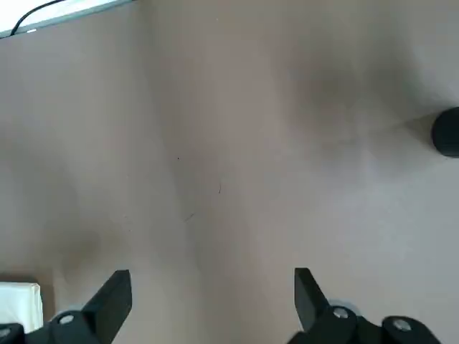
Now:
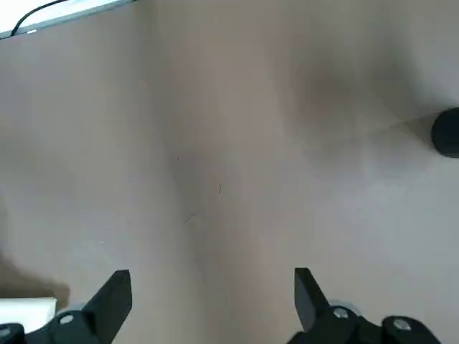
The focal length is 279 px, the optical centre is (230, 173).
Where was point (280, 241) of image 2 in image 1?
[279, 241]
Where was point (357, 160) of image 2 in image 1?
[357, 160]
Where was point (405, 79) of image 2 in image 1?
[405, 79]
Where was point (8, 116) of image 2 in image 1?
[8, 116]
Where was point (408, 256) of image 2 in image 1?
[408, 257]
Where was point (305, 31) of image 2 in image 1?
[305, 30]
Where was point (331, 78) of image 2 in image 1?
[331, 78]
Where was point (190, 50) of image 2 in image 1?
[190, 50]
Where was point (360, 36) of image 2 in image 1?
[360, 35]
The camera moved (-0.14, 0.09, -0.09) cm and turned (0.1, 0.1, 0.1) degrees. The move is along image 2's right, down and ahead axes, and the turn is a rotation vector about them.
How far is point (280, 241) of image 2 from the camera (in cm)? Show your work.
Same point in image 1: (279, 241)
Lens distortion: small
Without the rotation = (279, 241) rotated by (-0.1, -0.1, -0.1) degrees = (279, 241)
Shift in x = 279 - 280 = -1 px, too small to triangulate
Depth ≈ 54.6 cm
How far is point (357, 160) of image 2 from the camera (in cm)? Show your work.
Same point in image 1: (357, 160)
Lens distortion: small
Without the rotation = (357, 160) rotated by (-0.1, -0.1, -0.1) degrees = (356, 160)
Shift in x = 356 - 357 = -1 px, too small to triangulate
Depth ≈ 53.0 cm
